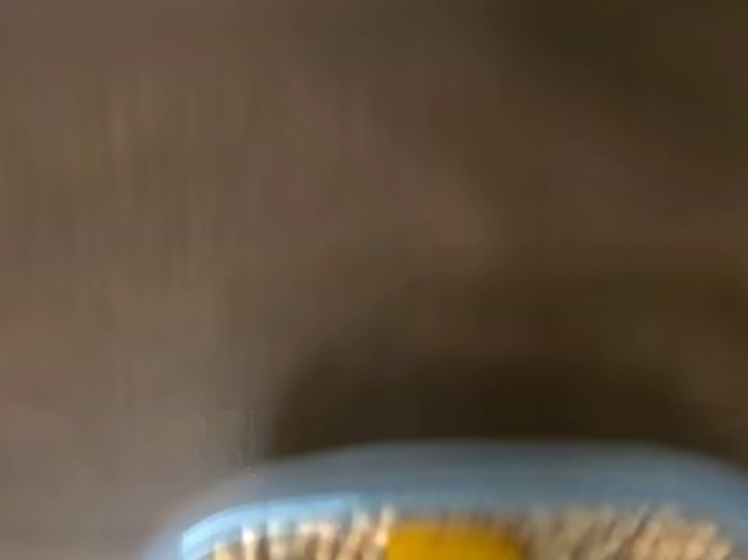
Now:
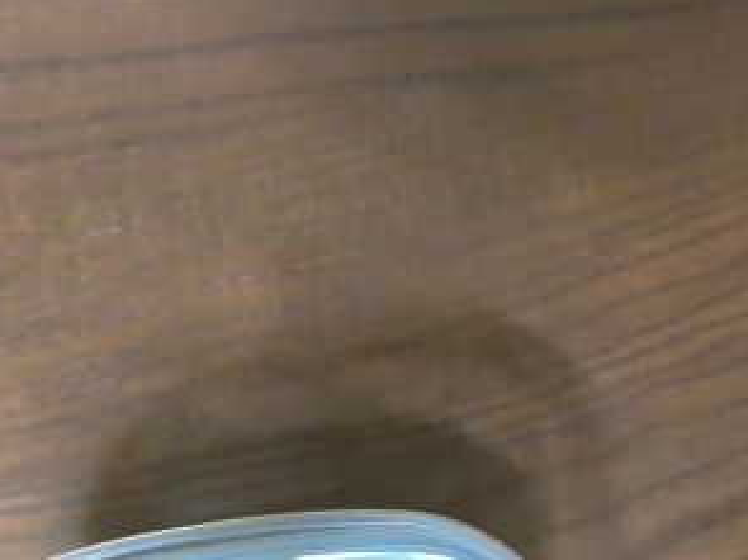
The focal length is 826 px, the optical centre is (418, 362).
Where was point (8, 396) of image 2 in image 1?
[203, 293]
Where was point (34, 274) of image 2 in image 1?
[243, 168]
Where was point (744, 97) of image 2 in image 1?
out of view
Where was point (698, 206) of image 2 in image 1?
out of view
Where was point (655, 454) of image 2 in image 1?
out of view
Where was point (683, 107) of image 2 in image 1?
out of view
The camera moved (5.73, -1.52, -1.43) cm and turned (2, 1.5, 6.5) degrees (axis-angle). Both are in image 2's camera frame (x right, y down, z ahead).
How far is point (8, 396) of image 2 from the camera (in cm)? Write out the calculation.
Same point in image 1: (203, 293)
Lens distortion: small
Without the rotation = (203, 293) rotated by (-2, -1.5, -6.5) degrees = (175, 348)
Parallax in x = 175 - 8 = 167 px
Pixels from centre = 175 - 418 = -243 px
Depth = (focal length * move right - pixels from centre * move ahead) / parallax = (826 * 5.73 - (-243) * (-1.43)) / 167 = (4732.98 - 347.49) / 167 = 4385.49 / 167 = 26.3 cm
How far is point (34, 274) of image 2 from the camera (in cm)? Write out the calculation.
Same point in image 1: (243, 168)
Lens distortion: small
Without the rotation = (243, 168) rotated by (-2, -1.5, -6.5) degrees = (202, 219)
Parallax in x = 202 - 34 = 168 px
Pixels from centre = 202 - 418 = -216 px
Depth = (focal length * move right - pixels from centre * move ahead) / parallax = (826 * 5.73 - (-216) * (-1.43)) / 168 = (4732.98 - 308.88) / 168 = 4424.1 / 168 = 26.3 cm
